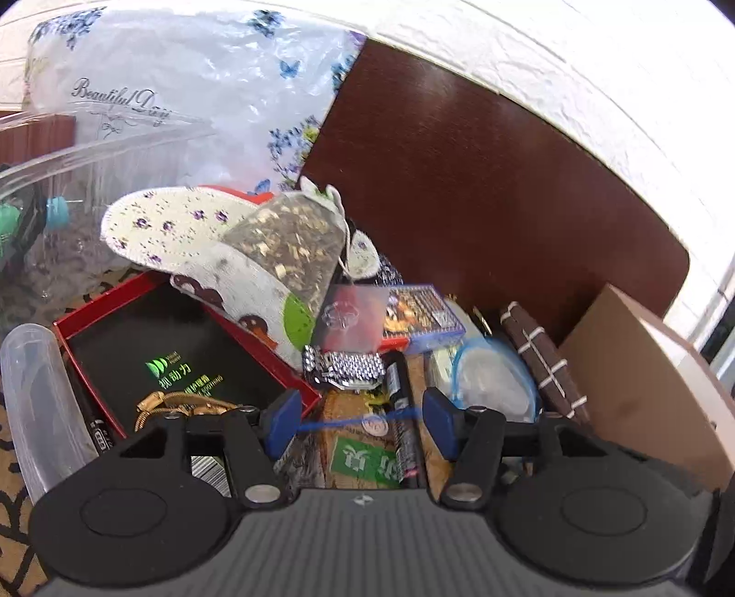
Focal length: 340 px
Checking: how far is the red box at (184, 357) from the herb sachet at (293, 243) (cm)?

9.4 cm

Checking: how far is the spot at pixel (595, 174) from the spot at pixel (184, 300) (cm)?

38.2 cm

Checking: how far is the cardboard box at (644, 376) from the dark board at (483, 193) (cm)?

22.6 cm

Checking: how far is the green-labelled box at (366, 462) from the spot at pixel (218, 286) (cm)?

11.4 cm

